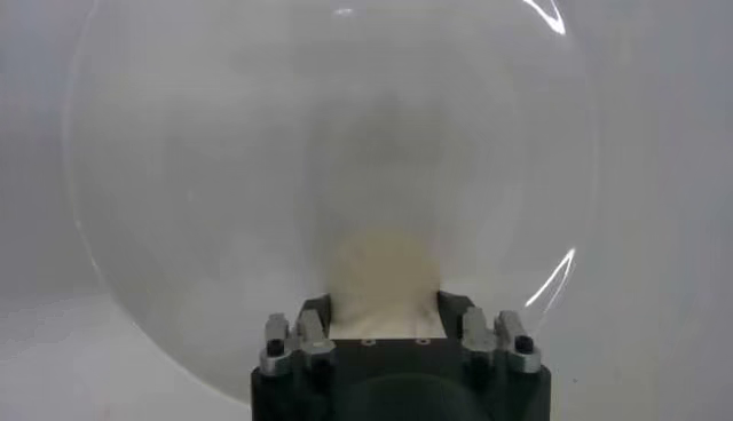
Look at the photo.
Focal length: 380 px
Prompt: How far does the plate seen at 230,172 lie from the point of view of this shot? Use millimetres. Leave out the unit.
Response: 221

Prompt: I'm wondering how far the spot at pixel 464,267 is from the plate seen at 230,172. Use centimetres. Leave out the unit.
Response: 16.3

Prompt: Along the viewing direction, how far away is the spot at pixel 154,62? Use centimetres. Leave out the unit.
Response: 20.3

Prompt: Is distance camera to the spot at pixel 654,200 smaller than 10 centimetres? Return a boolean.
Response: false

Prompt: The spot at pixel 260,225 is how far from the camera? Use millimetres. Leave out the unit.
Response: 228

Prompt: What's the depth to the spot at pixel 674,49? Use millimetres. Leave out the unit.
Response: 304

